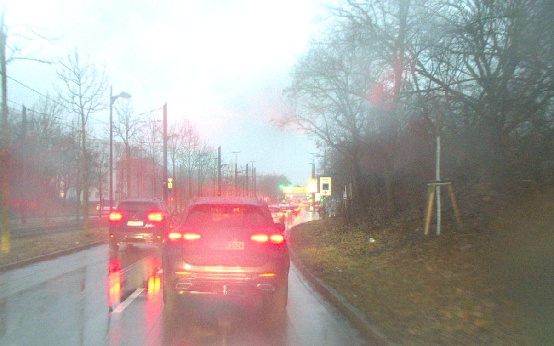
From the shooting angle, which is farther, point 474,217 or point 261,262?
point 474,217

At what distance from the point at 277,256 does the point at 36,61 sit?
12.3 metres

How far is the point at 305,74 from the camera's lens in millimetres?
29064

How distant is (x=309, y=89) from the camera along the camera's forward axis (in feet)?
99.6

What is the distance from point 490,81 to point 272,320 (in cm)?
1772

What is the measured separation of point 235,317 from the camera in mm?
9795

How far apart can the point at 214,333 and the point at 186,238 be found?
1.27m

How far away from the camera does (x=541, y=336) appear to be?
23.0 ft

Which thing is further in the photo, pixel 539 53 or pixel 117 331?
pixel 539 53

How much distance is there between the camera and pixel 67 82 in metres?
29.7

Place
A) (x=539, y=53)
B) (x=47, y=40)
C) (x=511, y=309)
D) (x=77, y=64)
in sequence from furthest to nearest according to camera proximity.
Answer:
(x=77, y=64) → (x=47, y=40) → (x=539, y=53) → (x=511, y=309)

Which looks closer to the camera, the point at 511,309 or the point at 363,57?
the point at 511,309

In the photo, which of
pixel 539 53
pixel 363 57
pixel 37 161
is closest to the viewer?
pixel 539 53

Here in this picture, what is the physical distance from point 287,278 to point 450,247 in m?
4.67

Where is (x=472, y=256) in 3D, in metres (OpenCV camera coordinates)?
(3.30, 1.35, 12.72)

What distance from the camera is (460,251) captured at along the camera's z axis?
14.0 m

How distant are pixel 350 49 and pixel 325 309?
1741cm

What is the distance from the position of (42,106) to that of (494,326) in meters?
55.7

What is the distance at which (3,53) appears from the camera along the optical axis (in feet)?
62.7

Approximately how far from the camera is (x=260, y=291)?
9.95 metres

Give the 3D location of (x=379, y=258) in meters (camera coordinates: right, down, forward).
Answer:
(2.29, 1.84, 16.80)

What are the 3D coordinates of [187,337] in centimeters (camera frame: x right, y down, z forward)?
(-119, 209, 977)

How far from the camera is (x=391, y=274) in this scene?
13743 mm
